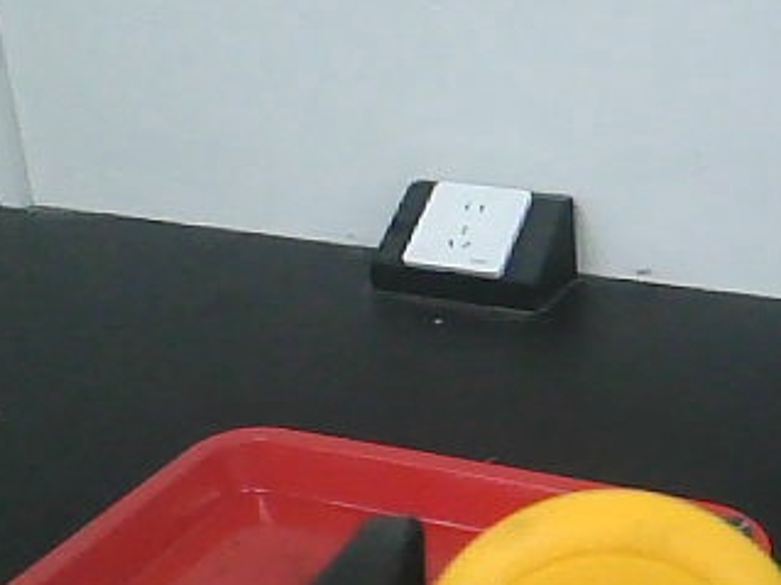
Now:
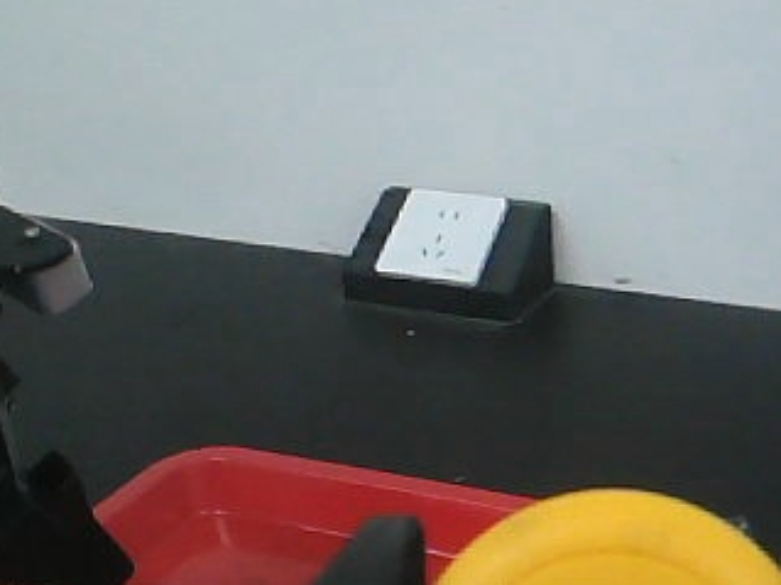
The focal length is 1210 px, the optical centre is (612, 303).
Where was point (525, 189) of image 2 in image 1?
[548, 183]
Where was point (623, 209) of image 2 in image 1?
[644, 202]
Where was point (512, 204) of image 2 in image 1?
[536, 197]
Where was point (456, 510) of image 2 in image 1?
[490, 488]
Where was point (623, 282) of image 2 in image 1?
[644, 273]
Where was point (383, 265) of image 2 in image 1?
[410, 256]
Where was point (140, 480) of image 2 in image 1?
[186, 458]
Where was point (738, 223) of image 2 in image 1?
[756, 216]
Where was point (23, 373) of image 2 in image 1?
[64, 358]
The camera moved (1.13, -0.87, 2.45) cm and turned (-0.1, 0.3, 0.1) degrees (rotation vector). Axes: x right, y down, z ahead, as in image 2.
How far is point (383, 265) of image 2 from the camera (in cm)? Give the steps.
In image 1: (410, 256)
Lens distortion: small
Corrected for the turn = (410, 256) rotated by (0.1, -0.3, -0.1) degrees = (403, 254)
Parallax in x = 403 - 383 = 20 px
Pixels from centre = 403 - 612 = -209 px
Depth = (focal length * move right - pixels from centre * move ahead) / parallax = (1210 * 1.13 - (-209) * 2.45) / 20 = (1367.3 - (-512.05)) / 20 = 1879.35 / 20 = 94.0 cm
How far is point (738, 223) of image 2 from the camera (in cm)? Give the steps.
In image 1: (756, 216)
Lens distortion: small
Corrected for the turn = (756, 216) rotated by (0.1, -0.3, -0.1) degrees = (749, 214)
Parallax in x = 749 - 738 = 11 px
Pixels from centre = 749 - 612 = 137 px
Depth = (focal length * move right - pixels from centre * move ahead) / parallax = (1210 * 1.13 - 137 * 2.45) / 11 = (1367.3 - 335.65) / 11 = 1031.65 / 11 = 93.8 cm
